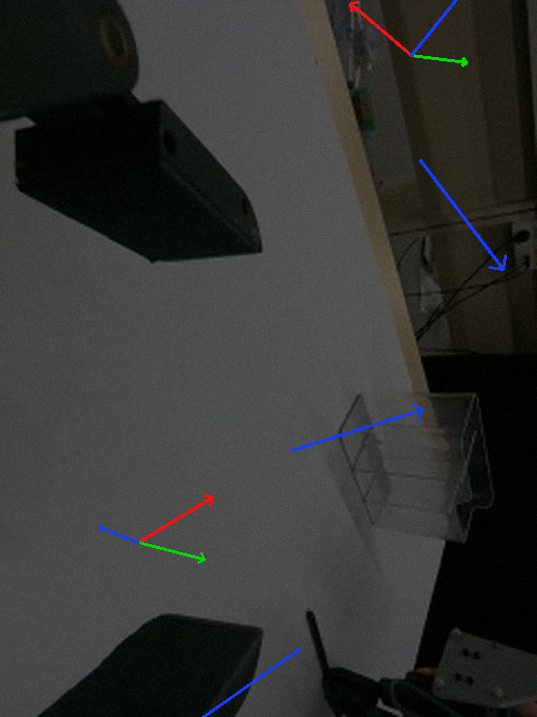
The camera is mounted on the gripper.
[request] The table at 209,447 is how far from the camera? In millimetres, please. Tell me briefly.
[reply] Looks like 276 millimetres.
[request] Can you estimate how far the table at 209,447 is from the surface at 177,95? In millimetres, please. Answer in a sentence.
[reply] It comes to 189 millimetres.
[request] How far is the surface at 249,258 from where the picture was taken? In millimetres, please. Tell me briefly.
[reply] Close to 315 millimetres.
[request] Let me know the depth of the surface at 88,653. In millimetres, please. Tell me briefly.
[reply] Around 205 millimetres.
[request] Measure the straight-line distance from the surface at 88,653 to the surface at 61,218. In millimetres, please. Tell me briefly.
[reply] Around 189 millimetres.
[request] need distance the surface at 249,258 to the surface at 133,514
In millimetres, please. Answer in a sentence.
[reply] I get 171 millimetres.
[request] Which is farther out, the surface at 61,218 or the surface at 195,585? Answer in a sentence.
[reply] The surface at 195,585 lies farther out.
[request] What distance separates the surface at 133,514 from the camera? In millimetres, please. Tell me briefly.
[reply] 230 millimetres or so.
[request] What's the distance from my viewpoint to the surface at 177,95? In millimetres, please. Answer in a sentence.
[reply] It's about 267 millimetres away.
